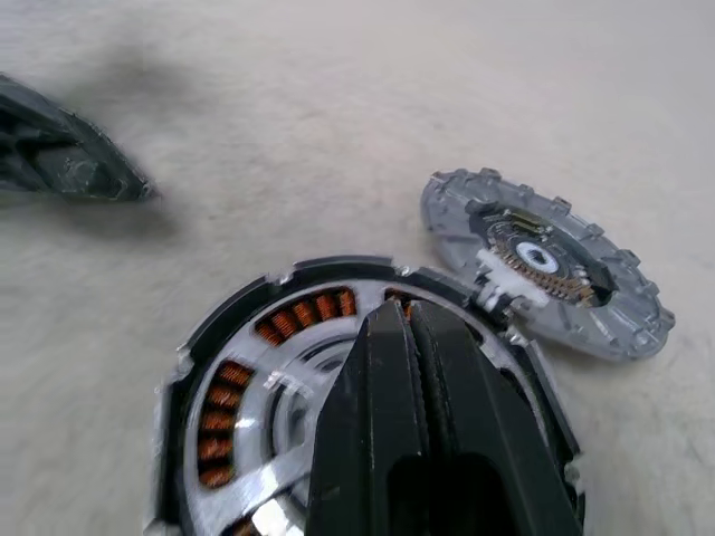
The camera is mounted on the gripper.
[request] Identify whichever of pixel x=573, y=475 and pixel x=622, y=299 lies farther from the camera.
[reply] pixel x=622, y=299
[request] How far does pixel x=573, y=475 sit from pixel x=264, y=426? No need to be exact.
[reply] 7 centimeters
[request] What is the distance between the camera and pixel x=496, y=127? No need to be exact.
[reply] 23 centimeters
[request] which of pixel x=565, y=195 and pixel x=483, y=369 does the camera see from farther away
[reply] pixel x=565, y=195
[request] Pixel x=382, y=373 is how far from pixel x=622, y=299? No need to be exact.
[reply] 11 centimeters
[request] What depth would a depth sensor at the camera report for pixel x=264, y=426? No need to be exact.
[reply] 9 centimeters
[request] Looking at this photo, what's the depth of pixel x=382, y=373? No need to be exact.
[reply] 7 centimeters
